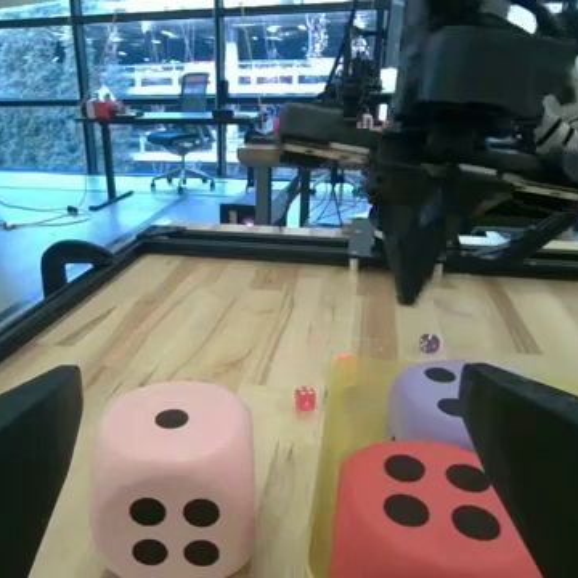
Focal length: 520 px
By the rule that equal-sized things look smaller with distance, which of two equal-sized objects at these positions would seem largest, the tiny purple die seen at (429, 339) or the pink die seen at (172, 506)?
The pink die.
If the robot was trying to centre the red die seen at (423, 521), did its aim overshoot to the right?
No.
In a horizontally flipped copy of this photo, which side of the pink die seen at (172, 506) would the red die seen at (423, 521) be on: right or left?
Left.
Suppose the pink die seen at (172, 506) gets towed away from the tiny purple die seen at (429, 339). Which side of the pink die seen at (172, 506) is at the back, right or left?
Right.
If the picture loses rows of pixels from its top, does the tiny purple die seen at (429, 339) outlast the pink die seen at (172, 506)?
No.
